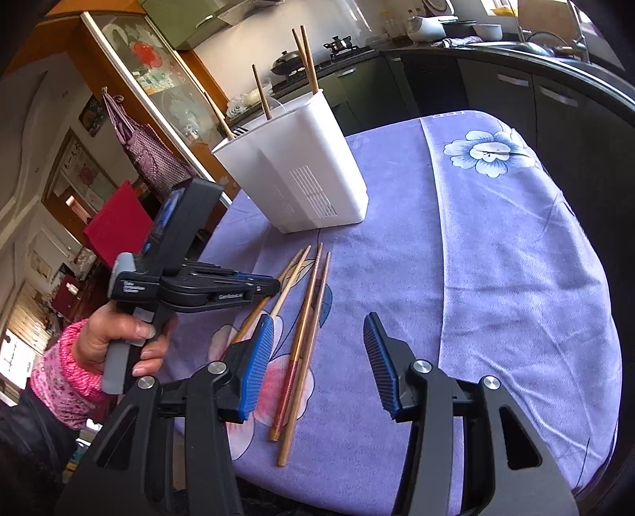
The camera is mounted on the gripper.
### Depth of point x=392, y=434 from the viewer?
~14.1 centimeters

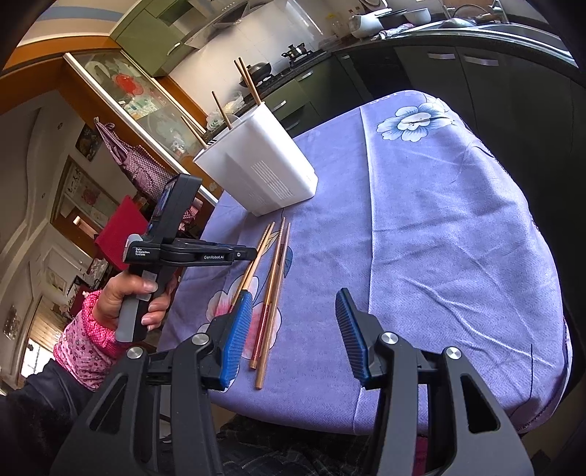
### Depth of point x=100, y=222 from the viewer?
~270.9 centimeters

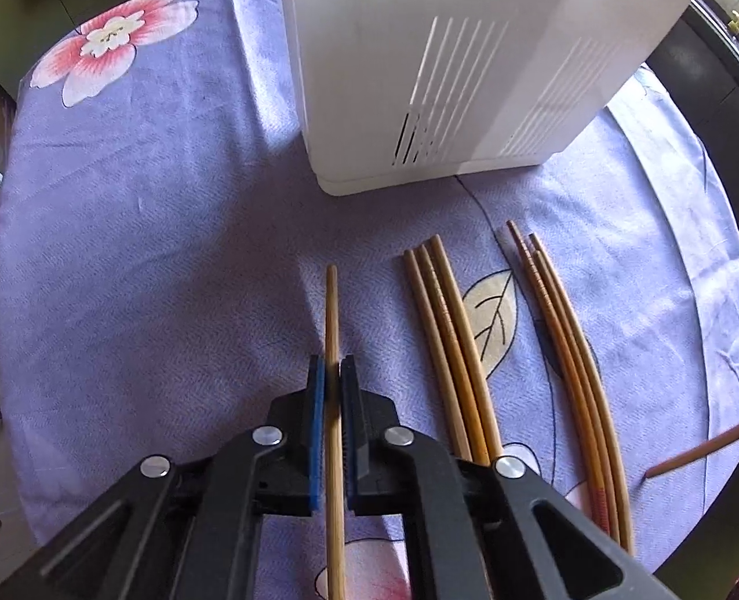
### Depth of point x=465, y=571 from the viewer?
~4.5 centimeters

